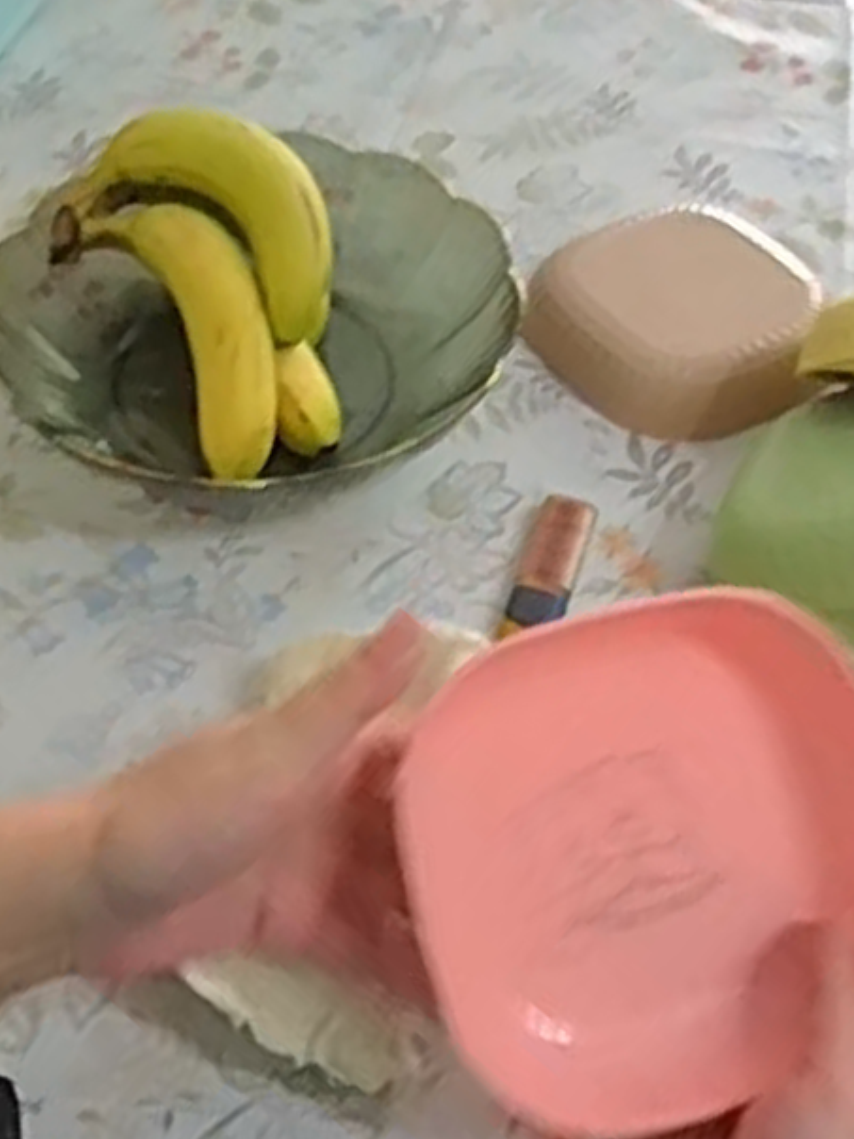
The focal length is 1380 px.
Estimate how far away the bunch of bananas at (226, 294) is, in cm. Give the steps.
Opposite edges: (219, 110), (219, 485)
Actual size ≈ 16.8 cm
Size in pixels = 485 - 110 = 375 px
Depth = focal length · actual size / size in pixels = 1380 · 16.8 / 375 = 61.8 cm
